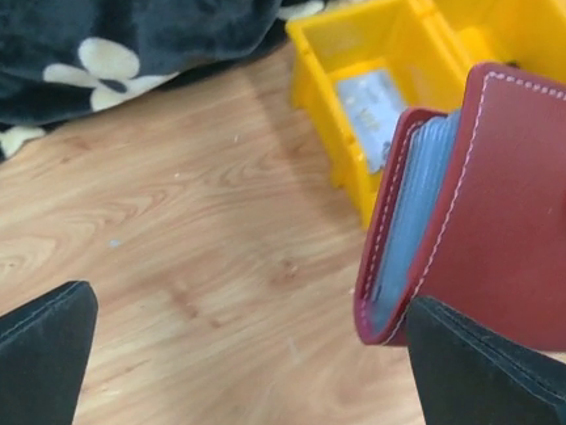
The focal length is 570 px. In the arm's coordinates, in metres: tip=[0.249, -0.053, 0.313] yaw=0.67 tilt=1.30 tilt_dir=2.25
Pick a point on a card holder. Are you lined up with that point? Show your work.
Card holder: at (512, 234)
Going straight down, the gripper lands at: (248, 422)
Error right in the image ~ 0.070 m
Error up in the image ~ 0.016 m
Image right, in the arm's axes = (cos(yaw), sin(yaw)) = (cos(0.67), sin(0.67)) = (0.784, 0.621)
Image up, in the arm's axes = (-sin(yaw), cos(yaw)) = (-0.621, 0.784)
Move = error right * image right + error up * image up = 0.070 * (0.784, 0.621) + 0.016 * (-0.621, 0.784) = (0.045, 0.056) m
Target = tip + move = (0.249, -0.053) + (0.045, 0.056) = (0.294, 0.003) m
Distance to move = sqrt(0.045**2 + 0.056**2) = 0.072 m
Lined up (within 0.02 m)? 0.072 >= 0.02, so no
